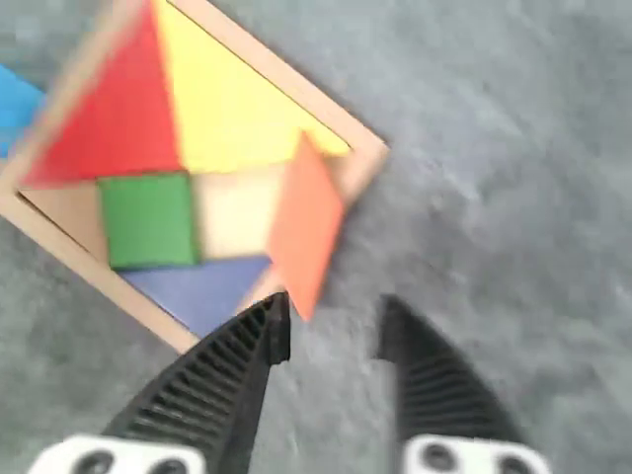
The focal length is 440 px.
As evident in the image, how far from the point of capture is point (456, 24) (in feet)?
0.608

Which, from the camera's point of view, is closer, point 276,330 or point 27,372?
point 276,330

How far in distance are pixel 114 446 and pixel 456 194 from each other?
0.156 metres

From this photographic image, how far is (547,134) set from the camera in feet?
0.615

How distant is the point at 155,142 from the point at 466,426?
0.154m

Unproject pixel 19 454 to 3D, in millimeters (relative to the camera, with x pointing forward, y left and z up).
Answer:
(199, 138, -98)

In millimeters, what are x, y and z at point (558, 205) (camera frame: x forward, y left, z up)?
(189, -98, 13)

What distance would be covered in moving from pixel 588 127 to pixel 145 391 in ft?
0.629

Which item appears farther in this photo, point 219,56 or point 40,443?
point 40,443

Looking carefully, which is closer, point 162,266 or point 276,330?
point 276,330

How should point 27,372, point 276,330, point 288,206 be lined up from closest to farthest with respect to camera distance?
point 276,330 → point 288,206 → point 27,372

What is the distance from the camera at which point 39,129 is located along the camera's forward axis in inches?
7.11

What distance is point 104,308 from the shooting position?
195 millimetres

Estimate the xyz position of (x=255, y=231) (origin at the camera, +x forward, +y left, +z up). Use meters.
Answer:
(0.190, 0.030, 0.002)

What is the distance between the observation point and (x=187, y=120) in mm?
180

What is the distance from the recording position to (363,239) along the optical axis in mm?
192

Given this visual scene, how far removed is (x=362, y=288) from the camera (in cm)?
19.3

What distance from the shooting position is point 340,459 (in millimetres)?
196

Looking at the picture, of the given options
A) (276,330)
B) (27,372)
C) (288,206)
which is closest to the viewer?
(276,330)

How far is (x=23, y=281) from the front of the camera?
0.195 m

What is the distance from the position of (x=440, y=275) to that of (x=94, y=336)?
0.502 feet

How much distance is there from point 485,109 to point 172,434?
16.8 cm

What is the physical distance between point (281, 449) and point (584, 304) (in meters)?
0.145
